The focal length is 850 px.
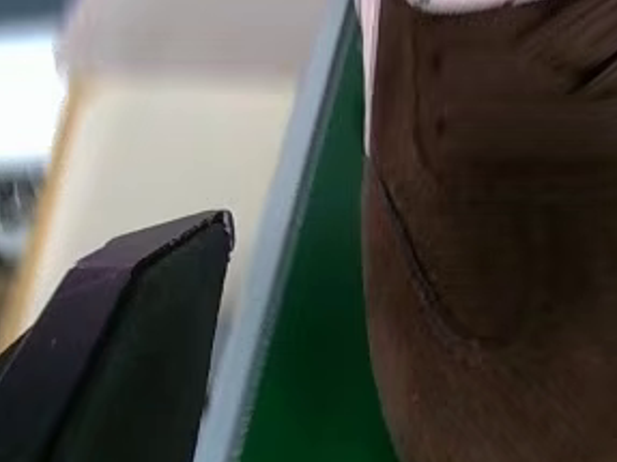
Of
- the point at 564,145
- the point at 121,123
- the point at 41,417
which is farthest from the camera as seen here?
the point at 121,123

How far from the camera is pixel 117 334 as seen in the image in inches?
2.96

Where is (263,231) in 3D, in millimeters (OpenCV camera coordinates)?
(-11, 0, 227)

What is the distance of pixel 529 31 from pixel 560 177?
2.8cm

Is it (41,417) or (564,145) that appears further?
(564,145)

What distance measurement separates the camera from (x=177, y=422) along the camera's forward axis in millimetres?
88

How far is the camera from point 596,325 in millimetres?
135

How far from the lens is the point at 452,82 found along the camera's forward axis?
135 millimetres

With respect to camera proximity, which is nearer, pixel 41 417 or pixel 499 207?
pixel 41 417

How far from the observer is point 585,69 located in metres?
0.127

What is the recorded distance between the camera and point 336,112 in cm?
23.1

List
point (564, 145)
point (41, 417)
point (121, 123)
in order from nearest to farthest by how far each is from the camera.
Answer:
point (41, 417) → point (564, 145) → point (121, 123)

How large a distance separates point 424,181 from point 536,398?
0.141 feet

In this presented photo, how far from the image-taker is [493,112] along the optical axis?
0.133 meters

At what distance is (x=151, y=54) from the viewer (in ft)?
0.933

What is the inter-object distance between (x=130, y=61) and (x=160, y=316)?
21.6cm

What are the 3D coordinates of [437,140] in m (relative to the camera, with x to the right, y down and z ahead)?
(0.022, -0.015, 0.141)

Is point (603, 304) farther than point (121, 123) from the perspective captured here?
No

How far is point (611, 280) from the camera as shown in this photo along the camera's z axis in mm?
137

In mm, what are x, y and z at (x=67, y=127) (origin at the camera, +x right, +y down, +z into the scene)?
(-76, -33, 284)

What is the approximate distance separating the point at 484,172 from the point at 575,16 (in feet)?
0.103
